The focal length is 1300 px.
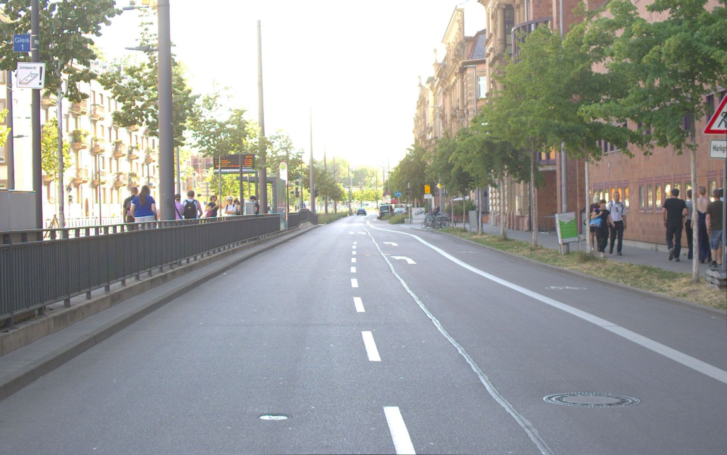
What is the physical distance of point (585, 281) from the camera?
27.2 meters

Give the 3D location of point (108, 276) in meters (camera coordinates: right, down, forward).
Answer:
(-3.47, 0.73, 17.86)

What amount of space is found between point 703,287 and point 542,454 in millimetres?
15336

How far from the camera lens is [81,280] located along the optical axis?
52.4 ft

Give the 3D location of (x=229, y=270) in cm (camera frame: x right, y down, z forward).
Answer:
(-297, 106, 2922)

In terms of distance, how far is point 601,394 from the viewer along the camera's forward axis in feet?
36.0

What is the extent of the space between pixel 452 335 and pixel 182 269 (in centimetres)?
1095

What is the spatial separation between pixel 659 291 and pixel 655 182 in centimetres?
1693

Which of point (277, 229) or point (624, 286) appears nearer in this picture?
point (624, 286)

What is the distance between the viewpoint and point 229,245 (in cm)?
3502

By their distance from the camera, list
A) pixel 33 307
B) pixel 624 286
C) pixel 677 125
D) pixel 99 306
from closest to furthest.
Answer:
pixel 33 307, pixel 99 306, pixel 677 125, pixel 624 286

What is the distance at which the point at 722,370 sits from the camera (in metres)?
12.6

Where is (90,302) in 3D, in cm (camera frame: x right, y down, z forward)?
(-349, 101, 1671)

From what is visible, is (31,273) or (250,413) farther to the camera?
(31,273)

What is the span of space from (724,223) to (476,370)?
16773 millimetres

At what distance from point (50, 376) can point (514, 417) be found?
4249 mm

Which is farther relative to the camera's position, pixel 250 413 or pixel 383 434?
pixel 250 413

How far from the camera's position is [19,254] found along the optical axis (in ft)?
42.6

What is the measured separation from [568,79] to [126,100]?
1138cm

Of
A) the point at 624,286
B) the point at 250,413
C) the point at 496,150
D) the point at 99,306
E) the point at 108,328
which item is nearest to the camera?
the point at 250,413

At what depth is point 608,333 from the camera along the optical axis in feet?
53.1

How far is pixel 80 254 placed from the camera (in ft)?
52.3

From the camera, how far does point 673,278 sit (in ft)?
84.6
